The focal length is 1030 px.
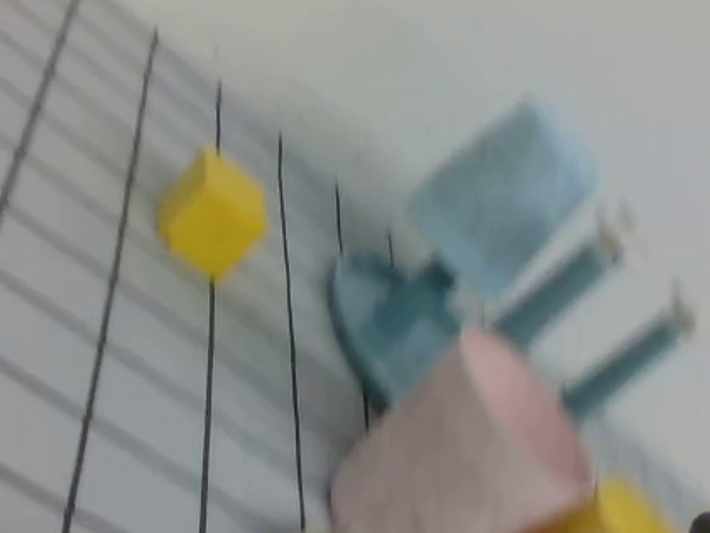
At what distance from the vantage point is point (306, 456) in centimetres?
43.4

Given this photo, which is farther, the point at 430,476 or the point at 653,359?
the point at 653,359

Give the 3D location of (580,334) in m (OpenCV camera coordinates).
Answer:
(0.182, 0.054, 0.823)

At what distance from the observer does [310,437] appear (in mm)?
448

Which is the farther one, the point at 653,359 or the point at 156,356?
the point at 653,359

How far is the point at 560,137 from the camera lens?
1.815ft

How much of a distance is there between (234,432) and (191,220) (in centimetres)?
10.4

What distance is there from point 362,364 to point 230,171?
125 millimetres

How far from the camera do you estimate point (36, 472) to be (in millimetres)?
309

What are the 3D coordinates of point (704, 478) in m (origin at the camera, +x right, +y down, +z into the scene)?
(0.314, 0.190, 0.913)

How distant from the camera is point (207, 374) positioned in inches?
16.55

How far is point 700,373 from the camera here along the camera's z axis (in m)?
0.86

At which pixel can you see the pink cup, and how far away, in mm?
(458,457), 384 mm

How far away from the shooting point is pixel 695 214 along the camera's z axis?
2.552ft

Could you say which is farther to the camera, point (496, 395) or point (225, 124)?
point (225, 124)

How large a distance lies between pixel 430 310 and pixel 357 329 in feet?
0.19

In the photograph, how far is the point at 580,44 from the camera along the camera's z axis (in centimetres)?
69.6

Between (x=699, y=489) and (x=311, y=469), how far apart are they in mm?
593
